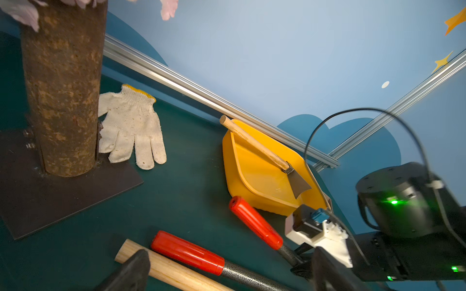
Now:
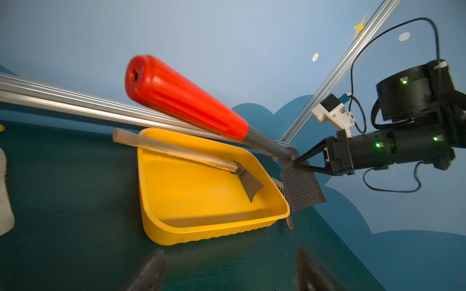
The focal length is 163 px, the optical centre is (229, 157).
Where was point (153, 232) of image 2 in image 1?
[236, 190]
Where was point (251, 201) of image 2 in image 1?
[296, 197]
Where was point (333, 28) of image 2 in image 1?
[411, 61]
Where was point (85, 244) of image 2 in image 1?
[197, 183]
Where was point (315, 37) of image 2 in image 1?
[389, 67]
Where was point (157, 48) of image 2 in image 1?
[255, 61]
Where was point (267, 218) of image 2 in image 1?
hidden
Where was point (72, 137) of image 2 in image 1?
[185, 114]
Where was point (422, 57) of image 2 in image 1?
out of view
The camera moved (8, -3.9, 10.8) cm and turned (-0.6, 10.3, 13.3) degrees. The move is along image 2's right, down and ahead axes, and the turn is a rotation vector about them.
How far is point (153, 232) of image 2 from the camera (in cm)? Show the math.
In image 1: (236, 190)
Lens distortion: small, but non-square pixels can throw off triangulation
Estimated depth ≈ 23.4 cm
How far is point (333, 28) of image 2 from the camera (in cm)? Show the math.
In image 1: (411, 61)
Lens distortion: small, but non-square pixels can throw off triangulation
Estimated depth ≈ 49.4 cm
